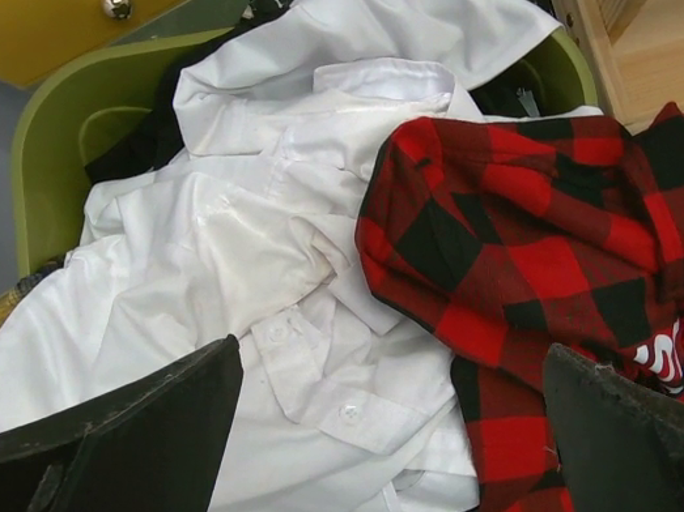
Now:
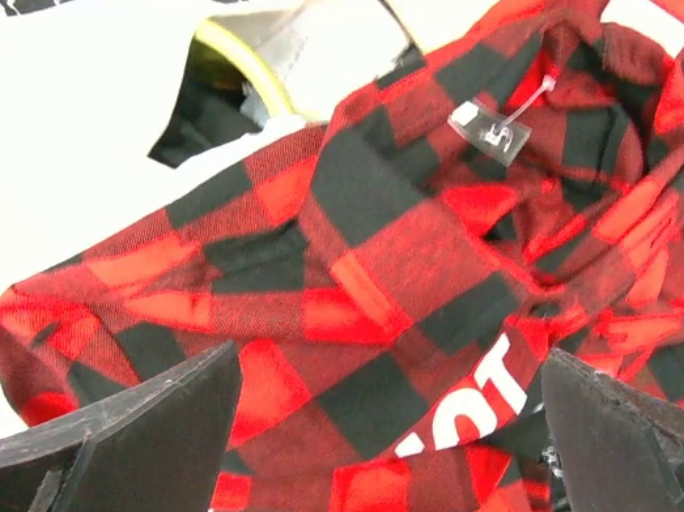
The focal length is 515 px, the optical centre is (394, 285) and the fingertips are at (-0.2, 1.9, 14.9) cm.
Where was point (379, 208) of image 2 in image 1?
out of view
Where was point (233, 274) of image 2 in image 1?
[563, 182]
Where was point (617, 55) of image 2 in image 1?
out of view
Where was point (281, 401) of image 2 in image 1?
[569, 282]
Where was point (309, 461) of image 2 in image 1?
[586, 330]
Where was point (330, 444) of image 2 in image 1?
[599, 325]
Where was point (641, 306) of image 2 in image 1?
out of view
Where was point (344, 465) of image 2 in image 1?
[607, 343]
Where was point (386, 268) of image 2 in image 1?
[681, 211]
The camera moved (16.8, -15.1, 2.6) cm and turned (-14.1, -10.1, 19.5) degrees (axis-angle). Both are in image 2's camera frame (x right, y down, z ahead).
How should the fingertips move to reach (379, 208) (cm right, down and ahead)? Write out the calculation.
Same point in image 1: out of view, so can't triangulate
Depth ≈ 19.2 cm
Right of the camera = (x − centre x) × depth ÷ focal length = (379 − 394) × 19.2 ÷ 515 = -0.6 cm
Down from the camera = (y − centre y) × depth ÷ focal length = (208 − 285) × 19.2 ÷ 515 = -2.9 cm
From the fingertips = (right, down, depth) − fingertips = (-0.6, -2.9, 19.2) − (-0.2, 1.9, 14.9) = (-0.4, -4.8, 4.3) cm
Would closing now pinch that exact spot? no
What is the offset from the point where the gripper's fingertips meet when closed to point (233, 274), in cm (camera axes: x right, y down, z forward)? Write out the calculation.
Same point in image 1: (563, 182)
Lens distortion: small
Corrected for the turn = (563, 182) rotated by (14.1, 10.1, -19.5) degrees = (616, -51)
Shift in x = 616 − 233 = 383 px
Pixels from centre = 616 − 394 = 222 px
Depth = (focal length × move right − pixels from centre × move ahead) ÷ shift = (515 × 16.8 − 222 × 2.6) ÷ 383 = (8652 − 577.2) ÷ 383 = 8074.8 ÷ 383 = 21.1 cm
Right of the camera = (x − centre x) × depth ÷ focal length = (233 − 394) × 21.1 ÷ 515 = -6.6 cm
Down from the camera = (y − centre y) × depth ÷ focal length = (274 − 285) × 21.1 ÷ 515 = -0.5 cm
From the fingertips = (right, down, depth) − fingertips = (-6.6, -0.5, 21.1) − (-0.2, 1.9, 14.9) = (-6.4, -2.4, 6.2) cm
Would closing now pinch that exact spot? no
